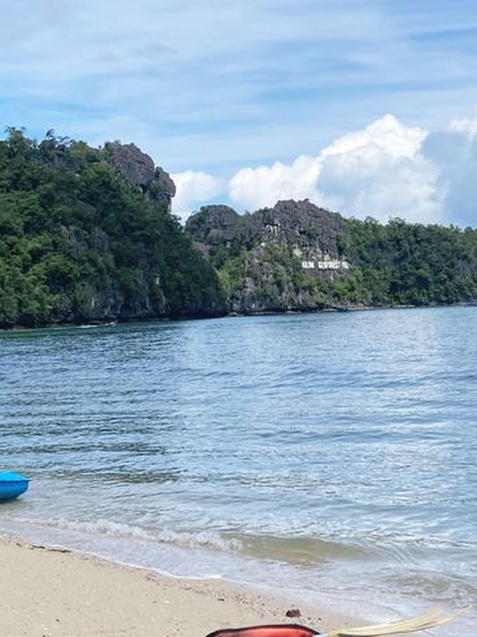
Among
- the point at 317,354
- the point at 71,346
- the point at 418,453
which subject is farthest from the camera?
the point at 71,346

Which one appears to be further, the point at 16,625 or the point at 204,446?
the point at 204,446

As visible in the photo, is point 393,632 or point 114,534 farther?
point 114,534

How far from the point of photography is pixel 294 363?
4282cm

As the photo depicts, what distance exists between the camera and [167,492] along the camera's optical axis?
1370cm

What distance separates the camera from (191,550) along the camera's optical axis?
10459 millimetres

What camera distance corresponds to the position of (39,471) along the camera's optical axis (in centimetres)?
1618

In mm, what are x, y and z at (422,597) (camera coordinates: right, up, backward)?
(1638, -2470, -8518)

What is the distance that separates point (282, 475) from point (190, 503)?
2399mm

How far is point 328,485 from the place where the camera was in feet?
45.7

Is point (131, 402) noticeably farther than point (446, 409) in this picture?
Yes

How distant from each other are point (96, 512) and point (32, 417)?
39.5 ft

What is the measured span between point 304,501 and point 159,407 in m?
13.2

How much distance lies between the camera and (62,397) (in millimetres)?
29135

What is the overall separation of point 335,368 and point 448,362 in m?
4.80

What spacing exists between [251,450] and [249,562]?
7726 mm

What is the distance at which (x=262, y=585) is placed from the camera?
8.98 metres

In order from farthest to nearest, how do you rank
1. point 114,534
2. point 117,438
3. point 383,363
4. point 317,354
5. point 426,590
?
1. point 317,354
2. point 383,363
3. point 117,438
4. point 114,534
5. point 426,590

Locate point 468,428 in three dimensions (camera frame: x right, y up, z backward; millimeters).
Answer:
(4758, -2251, -19532)

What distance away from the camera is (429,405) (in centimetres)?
2384

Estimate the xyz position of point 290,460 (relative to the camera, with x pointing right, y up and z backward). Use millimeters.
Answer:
(906, -2437, -16351)

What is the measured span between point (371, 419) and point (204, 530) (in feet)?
35.0

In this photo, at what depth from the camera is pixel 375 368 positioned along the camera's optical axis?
1434 inches
